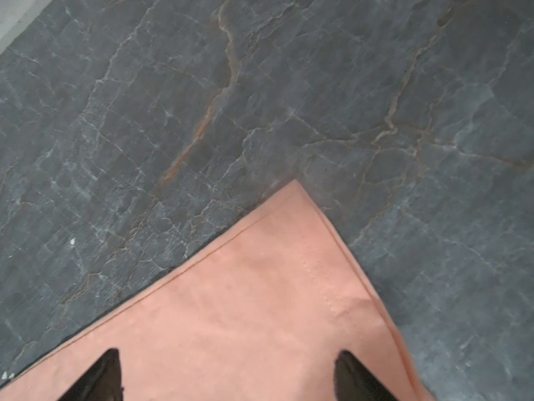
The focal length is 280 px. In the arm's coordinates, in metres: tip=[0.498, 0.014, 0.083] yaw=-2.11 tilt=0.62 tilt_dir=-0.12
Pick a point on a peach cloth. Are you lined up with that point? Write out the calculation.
Peach cloth: pixel (234, 334)
Spot straight below the gripper: (260, 307)
Gap right in the image ≈ -0.016 m
Gap up in the image ≈ -0.016 m
Image right, in the arm's axes = (cos(yaw), sin(yaw)) = (cos(-2.11), sin(-2.11)) = (-0.513, -0.858)
Image up, in the arm's axes = (-sin(yaw), cos(yaw)) = (0.858, -0.513)
Move = gap right × image right + gap up × image up = -0.016 × (-0.513, -0.858) + (-0.016) × (0.858, -0.513) = (-0.006, 0.022) m
Target = tip + move = (0.498, 0.014) + (-0.006, 0.022) = (0.492, 0.036) m
Length of the move = √((-0.006)² + 0.022²) = 0.023 m
Lined up (within 0.02 m)? 0.023 ≥ 0.02, so no
